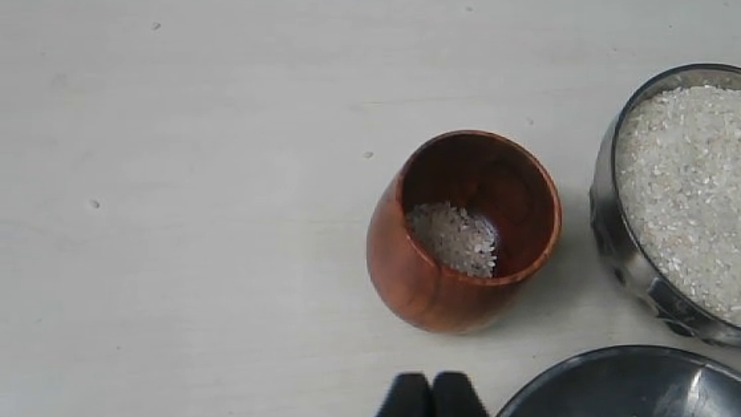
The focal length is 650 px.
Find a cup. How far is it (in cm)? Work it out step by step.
Pixel: (397, 264)
Opposite edges: (388, 305), (529, 154)
Size in the image = sqrt((529 - 388)**2 + (305 - 154)**2) = 207 px
Physical size ~ 8.5 cm
Distance = focal length * physical size / size in the image = 650 * 8.5 / 207 = 26.7 cm
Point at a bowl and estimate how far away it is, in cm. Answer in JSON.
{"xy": [606, 225], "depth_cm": 28.9}
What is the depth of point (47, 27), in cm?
32.4
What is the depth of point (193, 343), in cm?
28.1
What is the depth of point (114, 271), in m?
0.286
